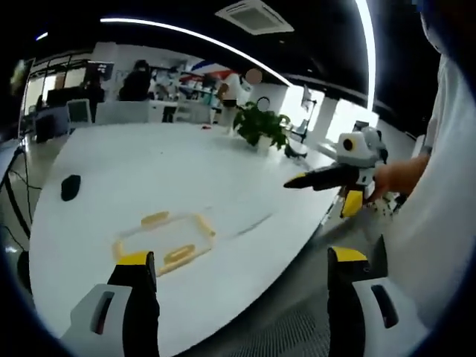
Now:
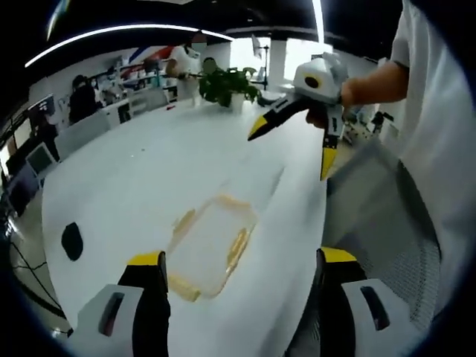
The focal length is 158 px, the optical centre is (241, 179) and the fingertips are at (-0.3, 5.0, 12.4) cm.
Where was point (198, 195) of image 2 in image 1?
[180, 207]
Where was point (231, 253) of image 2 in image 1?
[169, 258]
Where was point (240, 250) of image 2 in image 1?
[180, 261]
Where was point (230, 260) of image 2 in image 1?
[167, 263]
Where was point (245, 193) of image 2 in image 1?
[218, 222]
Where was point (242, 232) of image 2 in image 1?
[189, 247]
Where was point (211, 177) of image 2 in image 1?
[200, 198]
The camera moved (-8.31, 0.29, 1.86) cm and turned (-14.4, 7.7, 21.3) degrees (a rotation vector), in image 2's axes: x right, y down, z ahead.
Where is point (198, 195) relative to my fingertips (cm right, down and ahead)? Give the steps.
Same point in image 1: (180, 207)
Lens distortion: too large to triangulate
Depth ≈ 32.5 cm
Right of the camera ≈ -9.1 cm
Down from the camera ≈ 3.5 cm
From the fingertips = (right, down, depth) - fingertips = (-9.1, 3.5, 32.5) - (-0.3, 5.0, 12.4) = (-8.8, -1.5, 20.1) cm
Would closing now pinch that exact spot? no
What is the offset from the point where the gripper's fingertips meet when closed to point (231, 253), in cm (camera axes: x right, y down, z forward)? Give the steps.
Same point in image 1: (169, 258)
Lens distortion: too large to triangulate
Depth ≈ 20.0 cm
Right of the camera ≈ -1.4 cm
Down from the camera ≈ 10.2 cm
From the fingertips = (right, down, depth) - fingertips = (-1.4, 10.2, 20.0) - (-0.3, 5.0, 12.4) = (-1.1, 5.2, 7.6) cm
Would closing now pinch that exact spot? no
